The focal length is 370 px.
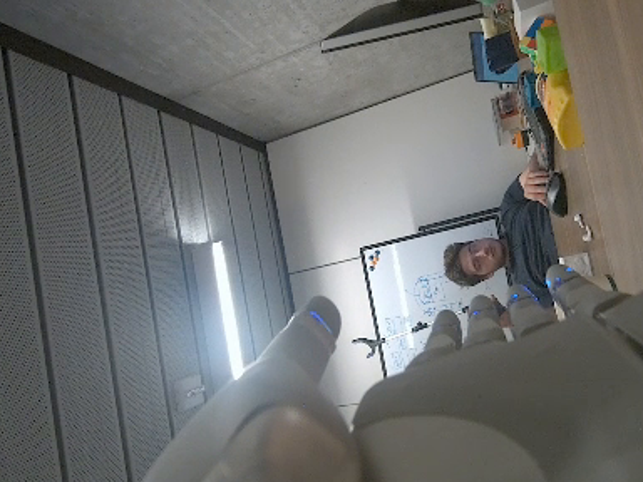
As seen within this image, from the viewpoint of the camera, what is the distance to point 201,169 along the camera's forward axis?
2139 millimetres

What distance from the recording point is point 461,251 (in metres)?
1.53

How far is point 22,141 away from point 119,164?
325 mm

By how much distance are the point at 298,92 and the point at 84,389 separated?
1.58 m

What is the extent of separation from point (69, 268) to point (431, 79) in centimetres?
197.6

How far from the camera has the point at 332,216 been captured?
8.267 ft

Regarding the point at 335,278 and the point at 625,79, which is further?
the point at 335,278

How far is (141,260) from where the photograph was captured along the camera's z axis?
171.9 centimetres

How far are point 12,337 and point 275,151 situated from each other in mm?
1760

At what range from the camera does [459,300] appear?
6.100 feet

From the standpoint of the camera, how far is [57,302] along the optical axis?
55.93 inches

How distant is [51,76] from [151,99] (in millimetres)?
422

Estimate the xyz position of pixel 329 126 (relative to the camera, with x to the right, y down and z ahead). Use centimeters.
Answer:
(7.3, -71.2, 256.3)

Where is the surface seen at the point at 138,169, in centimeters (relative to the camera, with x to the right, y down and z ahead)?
(-77.2, -28.3, 180.3)

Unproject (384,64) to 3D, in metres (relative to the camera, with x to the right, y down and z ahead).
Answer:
(0.354, -0.880, 2.003)

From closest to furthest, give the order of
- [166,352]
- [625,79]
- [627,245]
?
[625,79], [627,245], [166,352]

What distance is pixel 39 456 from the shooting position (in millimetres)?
1280

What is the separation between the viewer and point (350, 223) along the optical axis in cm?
246.4

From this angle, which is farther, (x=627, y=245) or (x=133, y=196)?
(x=133, y=196)

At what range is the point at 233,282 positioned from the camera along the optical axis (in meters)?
2.16

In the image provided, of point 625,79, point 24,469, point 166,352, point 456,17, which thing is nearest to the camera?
point 625,79

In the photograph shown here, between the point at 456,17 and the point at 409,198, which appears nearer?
the point at 456,17

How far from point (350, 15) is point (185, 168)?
1064 mm
